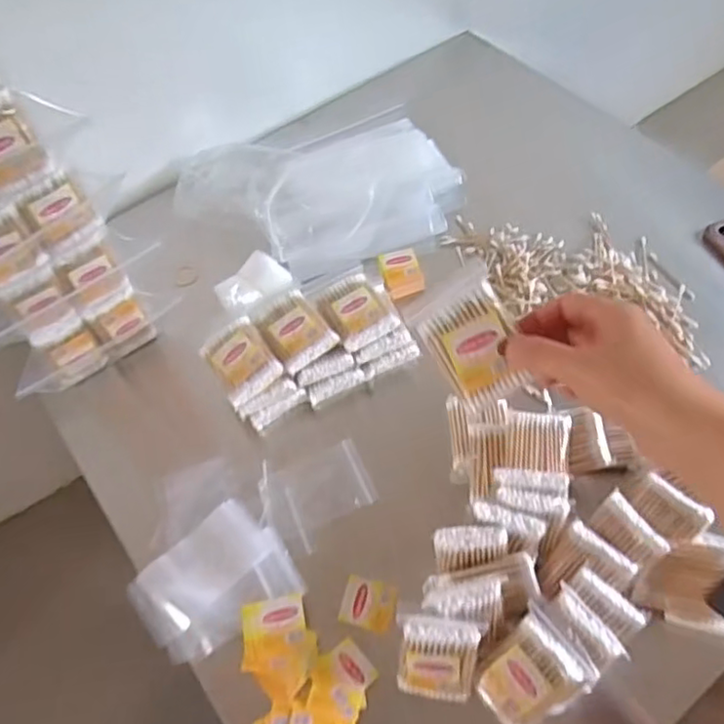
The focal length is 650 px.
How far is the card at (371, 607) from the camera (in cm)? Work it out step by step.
Endpoints: (342, 597), (396, 612)
Actual size ≈ 4.7 cm
Size in pixels = √((396 − 342)² + (612 − 597)²) = 56 px
Distance from the camera = focal length × actual size / size in pixels = 650 × 4.7 / 56 = 54.6 cm
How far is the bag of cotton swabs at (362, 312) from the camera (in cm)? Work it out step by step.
Endpoints: (337, 280), (377, 340)
Actual size ≈ 7.1 cm
Size in pixels = √((377 − 337)² + (340 − 280)²) = 72 px
Distance from the camera = focal length × actual size / size in pixels = 650 × 7.1 / 72 = 64.1 cm
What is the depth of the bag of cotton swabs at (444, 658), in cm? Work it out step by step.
Endpoints: (444, 618), (430, 699)
Actual size ≈ 6.3 cm
Size in pixels = √((444 − 430)² + (699 − 618)²) = 82 px
Distance from the camera = focal length × actual size / size in pixels = 650 × 6.3 / 82 = 49.9 cm
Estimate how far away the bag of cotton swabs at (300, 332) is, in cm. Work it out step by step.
Endpoints: (272, 296), (317, 359)
Actual size ≈ 7.4 cm
Size in pixels = √((317 − 272)² + (359 − 296)²) = 77 px
Distance from the camera = focal length × actual size / size in pixels = 650 × 7.4 / 77 = 62.5 cm
